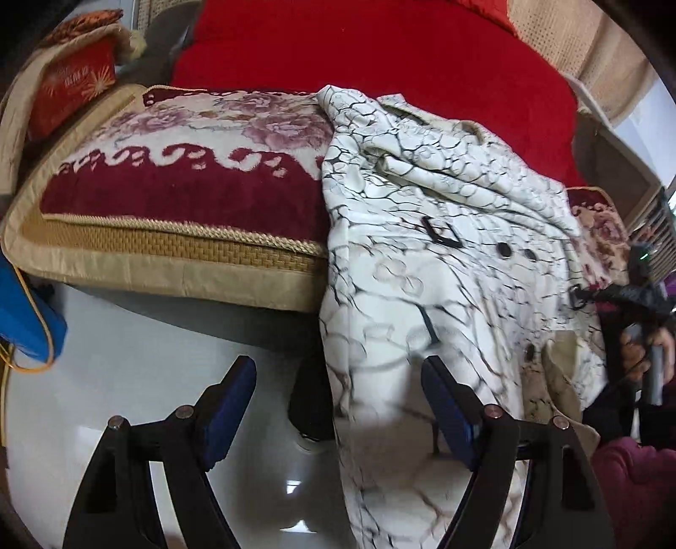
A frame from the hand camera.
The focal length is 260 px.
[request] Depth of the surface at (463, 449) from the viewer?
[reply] 64 millimeters
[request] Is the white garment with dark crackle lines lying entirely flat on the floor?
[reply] No, it's draped over the seat.
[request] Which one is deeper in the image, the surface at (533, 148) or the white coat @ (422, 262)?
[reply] The surface at (533, 148)
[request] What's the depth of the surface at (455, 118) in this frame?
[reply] 515 millimeters
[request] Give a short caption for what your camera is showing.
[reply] Crackle-patterned white garment draped over a sofa
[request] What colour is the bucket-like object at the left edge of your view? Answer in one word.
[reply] Blue
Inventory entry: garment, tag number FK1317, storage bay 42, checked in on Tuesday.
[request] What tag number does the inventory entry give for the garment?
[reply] The garment's tag number is FK1317.
